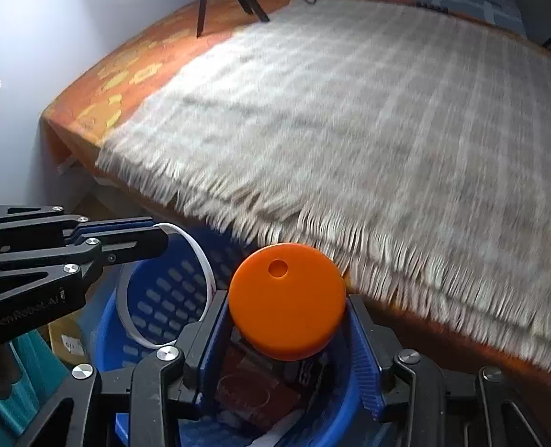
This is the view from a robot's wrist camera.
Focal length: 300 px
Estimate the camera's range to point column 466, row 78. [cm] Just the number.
26.9
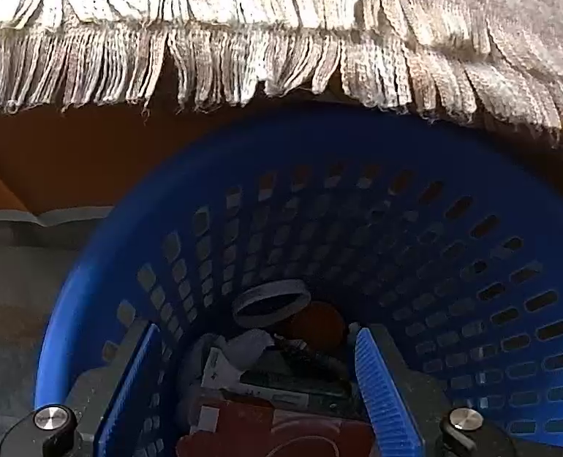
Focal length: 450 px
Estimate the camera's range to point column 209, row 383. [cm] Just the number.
29.8
